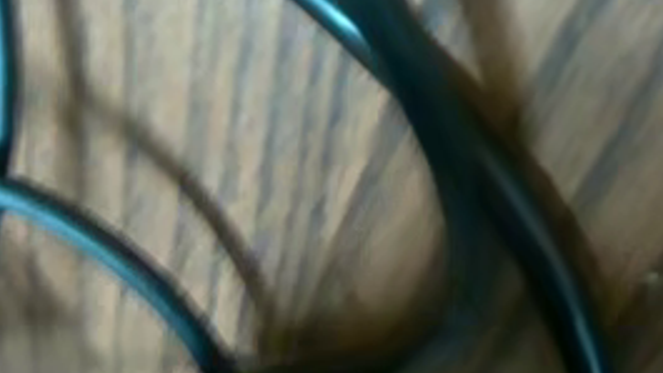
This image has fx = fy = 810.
viewer distance to point (x=399, y=241):
0.088 m.
distance from camera to point (x=539, y=299):
0.081 m.
camera proximity point (x=263, y=366) vs point (x=384, y=224):
Point (x=384, y=224).
depth of point (x=268, y=131):
0.090 m.
point (x=263, y=366) / point (x=384, y=224) distance:
0.032 m.
point (x=399, y=241) / point (x=323, y=311) distance:
0.016 m.
camera depth of point (x=323, y=116):
0.085 m.
estimated depth of point (x=323, y=311):
0.099 m.
